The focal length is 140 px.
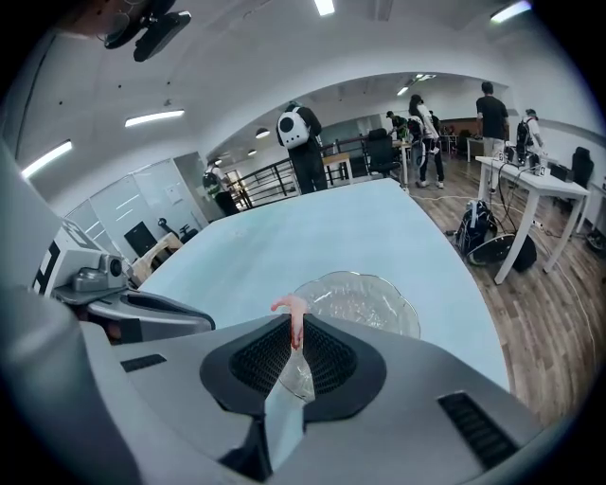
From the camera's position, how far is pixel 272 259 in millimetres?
327

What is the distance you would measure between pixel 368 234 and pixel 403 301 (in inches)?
6.79

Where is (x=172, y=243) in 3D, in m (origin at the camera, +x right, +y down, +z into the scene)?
(-2.277, -0.011, 2.009)

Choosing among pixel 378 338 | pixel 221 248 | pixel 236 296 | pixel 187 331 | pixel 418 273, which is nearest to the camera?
pixel 378 338

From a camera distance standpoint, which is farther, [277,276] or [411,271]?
[277,276]

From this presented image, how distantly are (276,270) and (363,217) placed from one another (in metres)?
0.245

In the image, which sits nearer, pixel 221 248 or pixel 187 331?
pixel 187 331

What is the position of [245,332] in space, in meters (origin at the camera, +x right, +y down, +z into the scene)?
(-0.033, 0.051, 0.073)

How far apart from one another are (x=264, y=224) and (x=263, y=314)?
0.367 meters

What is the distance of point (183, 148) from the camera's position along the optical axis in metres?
2.505

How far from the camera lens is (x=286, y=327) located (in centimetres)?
9.5

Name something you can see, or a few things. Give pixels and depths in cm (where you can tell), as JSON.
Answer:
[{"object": "plate", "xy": [365, 301], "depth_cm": 16.3}, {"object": "pink shrimp", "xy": [294, 318]}]

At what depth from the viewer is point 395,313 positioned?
0.441ft

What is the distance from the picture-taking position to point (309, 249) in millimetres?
310

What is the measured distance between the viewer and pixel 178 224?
2.666 metres

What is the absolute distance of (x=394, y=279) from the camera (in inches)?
7.16

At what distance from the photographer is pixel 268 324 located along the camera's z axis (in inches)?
3.42

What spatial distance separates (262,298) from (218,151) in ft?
15.099
